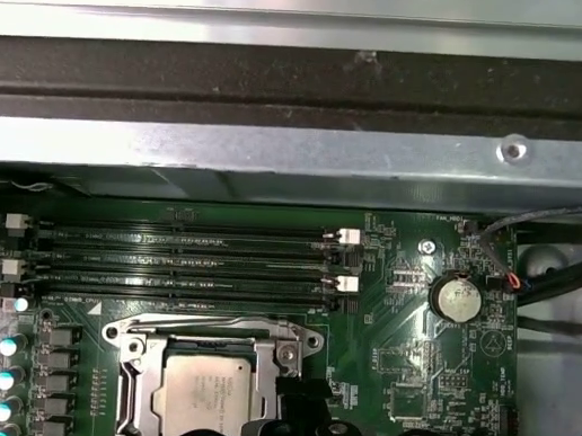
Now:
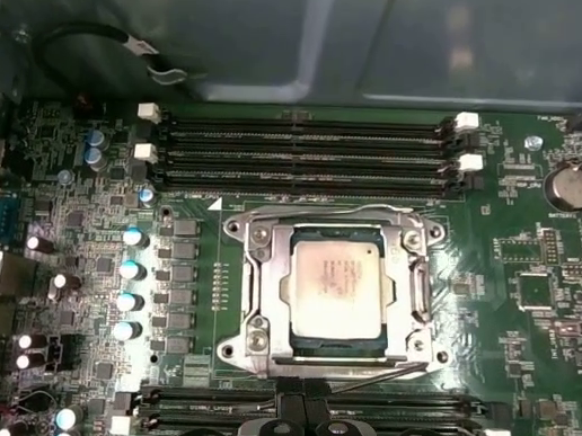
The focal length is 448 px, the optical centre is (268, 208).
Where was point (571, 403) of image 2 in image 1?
out of view
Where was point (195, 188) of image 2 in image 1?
[75, 292]
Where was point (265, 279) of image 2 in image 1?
[138, 391]
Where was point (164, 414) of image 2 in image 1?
out of view
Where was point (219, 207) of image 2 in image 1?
[99, 312]
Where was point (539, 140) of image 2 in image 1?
[432, 245]
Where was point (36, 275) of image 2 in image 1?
out of view
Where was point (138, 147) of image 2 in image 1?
[5, 262]
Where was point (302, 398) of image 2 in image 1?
out of view
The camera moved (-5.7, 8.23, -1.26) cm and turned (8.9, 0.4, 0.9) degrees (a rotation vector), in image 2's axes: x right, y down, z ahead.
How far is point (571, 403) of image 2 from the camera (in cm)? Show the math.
Same point in image 1: out of view, so can't triangulate
Estimated depth ≈ 19.2 cm
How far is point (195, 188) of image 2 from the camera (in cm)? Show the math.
Same point in image 1: (75, 292)
Lens distortion: small
Corrected for the turn = (75, 292) rotated by (-8.9, -0.4, -0.9) degrees = (65, 370)
Parallax in y = 370 - 188 = 182 px
Pixels from centre = 370 - 208 = 162 px
Depth = (focal length · move down - pixels from centre · move ahead) / parallax = (448 · 8.23 - 162 · (-1.26)) / 182 = (3687.04 - (-204.12)) / 182 = 3891.16 / 182 = 21.4 cm
